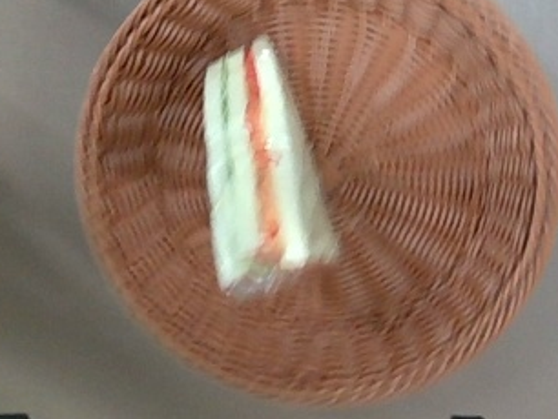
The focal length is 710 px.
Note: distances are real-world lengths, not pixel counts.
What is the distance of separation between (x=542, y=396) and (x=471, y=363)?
2.21 inches

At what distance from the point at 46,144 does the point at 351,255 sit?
22.9 cm

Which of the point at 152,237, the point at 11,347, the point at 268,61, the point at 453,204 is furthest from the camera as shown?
the point at 11,347

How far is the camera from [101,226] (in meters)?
0.462

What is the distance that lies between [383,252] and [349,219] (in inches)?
1.28

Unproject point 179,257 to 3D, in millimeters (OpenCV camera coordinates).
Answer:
(-69, 34, 496)

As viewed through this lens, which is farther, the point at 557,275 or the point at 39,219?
the point at 39,219

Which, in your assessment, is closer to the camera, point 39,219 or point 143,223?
point 143,223

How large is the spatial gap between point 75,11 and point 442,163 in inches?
10.32

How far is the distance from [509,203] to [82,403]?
362 mm

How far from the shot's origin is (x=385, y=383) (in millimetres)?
462

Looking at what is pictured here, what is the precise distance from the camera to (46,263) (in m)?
0.534

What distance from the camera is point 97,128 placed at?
17.40 inches

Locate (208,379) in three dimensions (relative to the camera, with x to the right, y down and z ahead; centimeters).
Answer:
(-5.3, 13.0, 54.2)

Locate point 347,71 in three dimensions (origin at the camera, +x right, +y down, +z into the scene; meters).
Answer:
(0.043, -0.086, 0.442)

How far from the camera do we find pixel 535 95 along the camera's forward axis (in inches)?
15.10

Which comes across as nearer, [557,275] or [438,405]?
[557,275]

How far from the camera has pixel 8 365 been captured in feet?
1.859

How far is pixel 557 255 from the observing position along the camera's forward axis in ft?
1.538

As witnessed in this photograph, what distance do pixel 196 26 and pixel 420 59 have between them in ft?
0.457

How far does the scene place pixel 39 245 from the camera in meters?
0.530

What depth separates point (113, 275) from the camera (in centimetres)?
46.8

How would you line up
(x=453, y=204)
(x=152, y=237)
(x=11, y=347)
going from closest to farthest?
(x=453, y=204) → (x=152, y=237) → (x=11, y=347)
